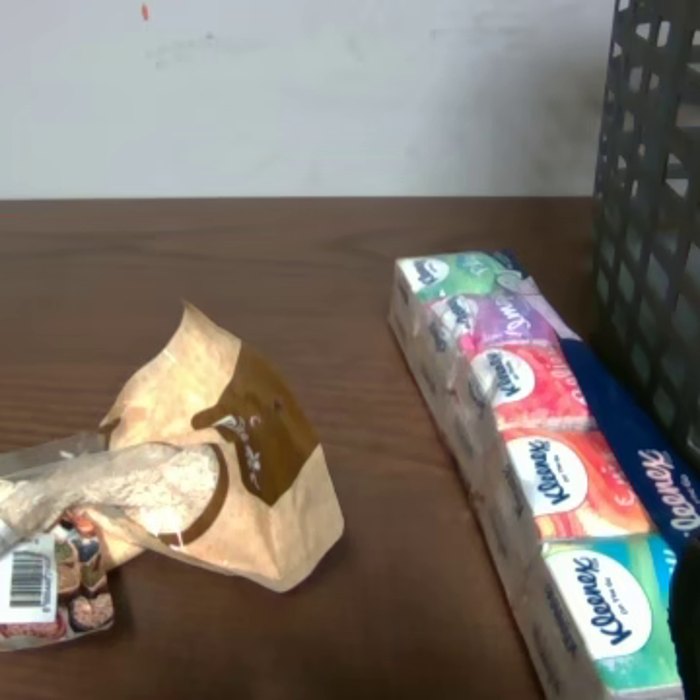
<question>How far forward, along the gripper's axis, is the crumpled packet at 193,477 from the tips of the jaws? Tell me briefly.</question>
<answer>15.2 centimeters.</answer>
<question>Gripper needs to go left or right to reach the crumpled packet at 193,477? Tell me briefly.</question>
<answer>Left for the crumpled packet at 193,477.</answer>
